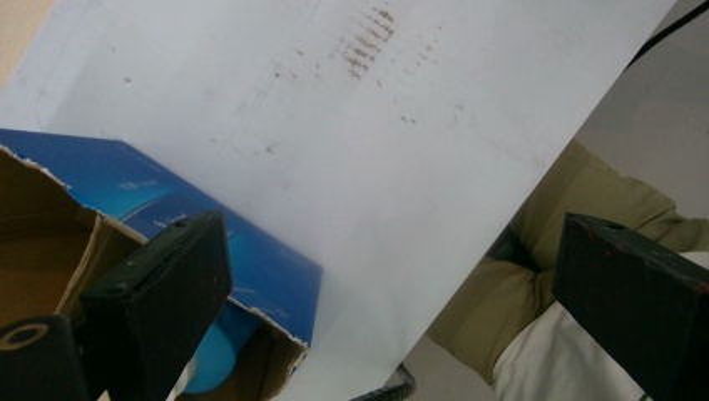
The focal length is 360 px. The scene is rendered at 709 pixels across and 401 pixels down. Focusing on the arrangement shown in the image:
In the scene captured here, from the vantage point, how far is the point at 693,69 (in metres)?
1.026

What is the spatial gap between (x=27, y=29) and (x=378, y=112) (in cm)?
34.1

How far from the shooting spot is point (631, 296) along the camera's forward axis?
7.1cm

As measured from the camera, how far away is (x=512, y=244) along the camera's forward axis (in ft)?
1.973

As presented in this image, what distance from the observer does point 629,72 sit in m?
1.014

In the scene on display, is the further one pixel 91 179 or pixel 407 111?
pixel 407 111

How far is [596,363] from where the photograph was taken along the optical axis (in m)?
0.401

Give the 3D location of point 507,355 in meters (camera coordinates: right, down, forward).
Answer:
(0.211, 0.213, 0.501)

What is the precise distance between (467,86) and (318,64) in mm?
152

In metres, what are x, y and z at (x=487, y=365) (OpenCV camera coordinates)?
(0.190, 0.236, 0.520)

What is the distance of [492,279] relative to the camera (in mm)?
541

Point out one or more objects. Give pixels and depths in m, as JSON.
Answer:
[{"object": "bottle", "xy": [214, 355], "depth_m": 0.217}]

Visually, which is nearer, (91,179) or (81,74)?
(91,179)

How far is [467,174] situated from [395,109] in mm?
101

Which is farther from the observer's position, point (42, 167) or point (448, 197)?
point (448, 197)

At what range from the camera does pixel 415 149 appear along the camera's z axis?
373mm

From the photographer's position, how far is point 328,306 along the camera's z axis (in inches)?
15.21

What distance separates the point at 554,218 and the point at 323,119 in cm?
36.1
